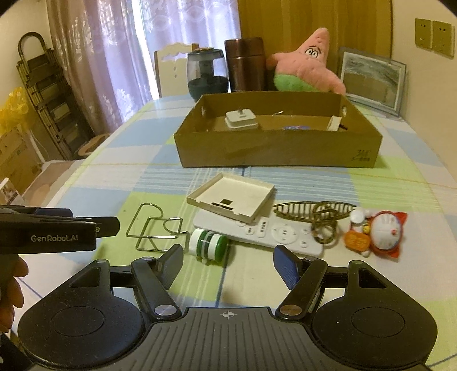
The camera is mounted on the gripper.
[request] what depth is the brown canister at <245, 64> at
In millimeters, please.
[reply] 491 mm
[request] what depth is the white plug adapter at <241, 121> at
In millimeters, please.
[reply] 410 mm
[request] what depth is the cardboard box at <277, 151> at
In millimeters, please.
[reply] 312 mm
[request] what depth is the green-and-white jar at <210, 245> at
In millimeters, please.
[reply] 209 mm
[request] what depth is the cream plastic tray at <233, 201> at
In millimeters, please.
[reply] 265 mm
[request] what depth is the red-and-white cat figurine at <376, 233> at
In millimeters, please.
[reply] 182 mm
[request] Find the true width of the green-and-white jar at <210, 245>. In millimeters, please.
[reply] 40 mm
[request] How far off is the white remote at <265, 233> from whoever took this picture, in millimeters?
[reply] 224 mm
